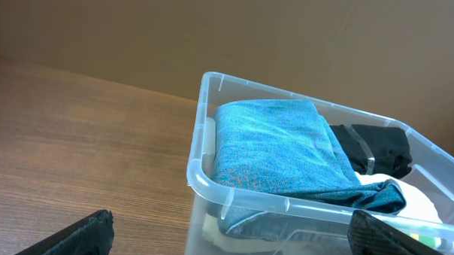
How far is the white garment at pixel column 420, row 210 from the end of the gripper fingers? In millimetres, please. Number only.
330
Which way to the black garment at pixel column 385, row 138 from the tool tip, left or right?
right
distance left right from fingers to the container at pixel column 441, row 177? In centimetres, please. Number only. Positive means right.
31.3
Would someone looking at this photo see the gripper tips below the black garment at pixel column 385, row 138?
yes
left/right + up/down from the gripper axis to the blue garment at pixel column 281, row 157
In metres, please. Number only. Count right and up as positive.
0.052, -0.063
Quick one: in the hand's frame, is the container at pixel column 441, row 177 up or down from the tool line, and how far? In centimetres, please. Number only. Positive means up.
-14.2
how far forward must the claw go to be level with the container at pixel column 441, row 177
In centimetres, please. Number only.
22.8
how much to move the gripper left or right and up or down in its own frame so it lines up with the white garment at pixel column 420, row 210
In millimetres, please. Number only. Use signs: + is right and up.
242, -150
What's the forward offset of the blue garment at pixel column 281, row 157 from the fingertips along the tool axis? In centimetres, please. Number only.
15.3
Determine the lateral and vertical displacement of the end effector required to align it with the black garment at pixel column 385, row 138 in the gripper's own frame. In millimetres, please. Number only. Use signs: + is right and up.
249, -107
